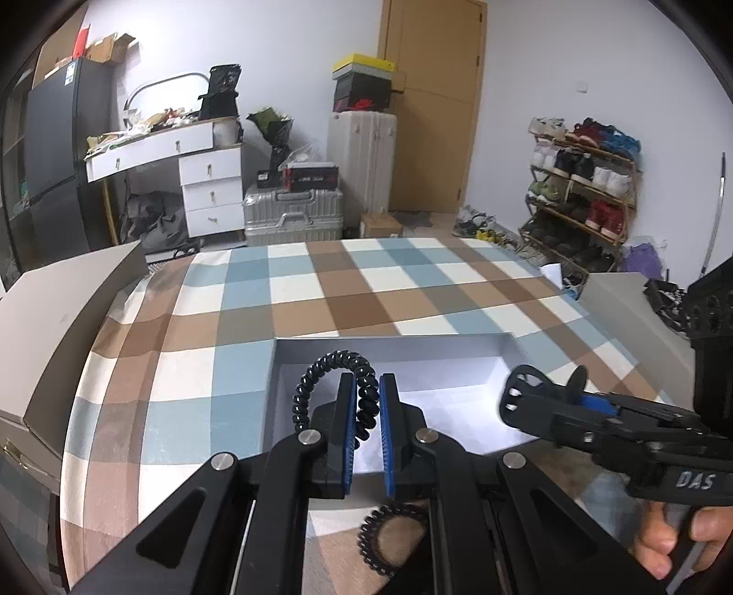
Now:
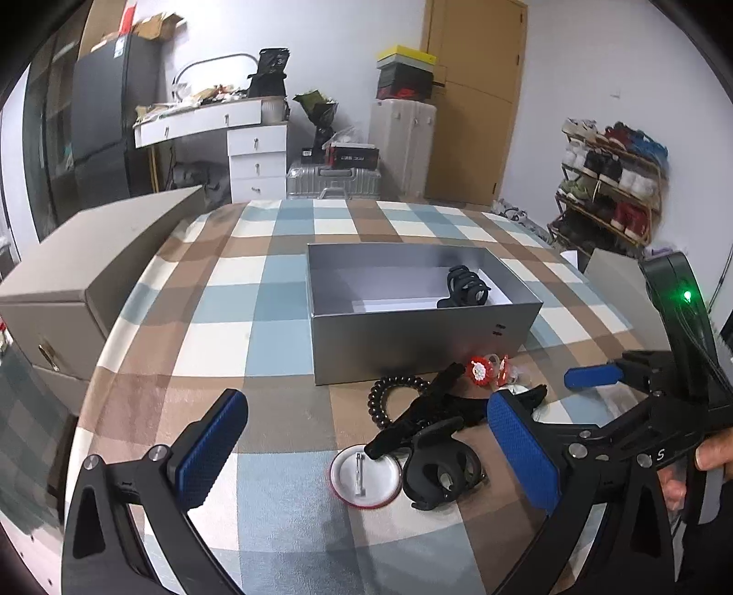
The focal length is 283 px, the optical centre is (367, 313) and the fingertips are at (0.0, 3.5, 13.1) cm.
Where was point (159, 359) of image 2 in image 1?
[120, 515]
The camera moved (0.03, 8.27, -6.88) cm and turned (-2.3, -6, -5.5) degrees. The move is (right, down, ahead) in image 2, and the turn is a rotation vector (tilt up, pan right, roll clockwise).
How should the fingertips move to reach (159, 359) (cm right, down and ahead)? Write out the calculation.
Same point in image 1: (120, 515)
Lens distortion: too large to triangulate
Estimated depth ≈ 19.0 cm
Right of the camera ≈ -17.7 cm
Down from the camera ≈ 3.9 cm
Offset = (right, down, depth) − fingertips = (-17.7, 3.9, 19.0) − (0.0, 3.5, 13.1) = (-17.7, 0.4, 5.9) cm
Would the fingertips close on that exact spot? no
